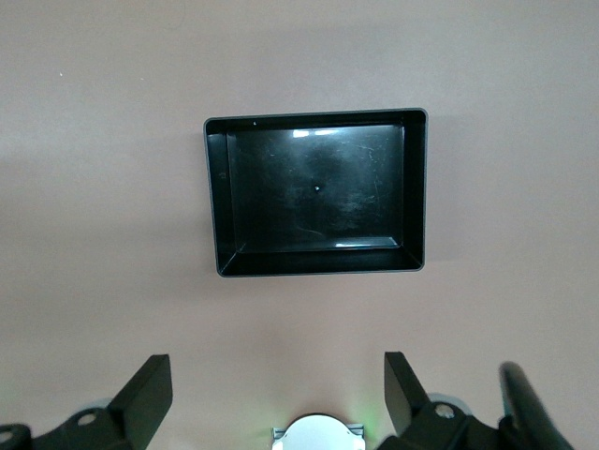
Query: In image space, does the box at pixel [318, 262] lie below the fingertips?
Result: No.
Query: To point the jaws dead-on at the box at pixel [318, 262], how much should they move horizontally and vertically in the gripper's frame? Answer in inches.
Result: Move 1.7 in to the right and 2.0 in down.
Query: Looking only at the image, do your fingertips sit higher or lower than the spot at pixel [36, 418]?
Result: The fingertips are higher in the image.
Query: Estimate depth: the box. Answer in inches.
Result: Depth: 23.8 in.
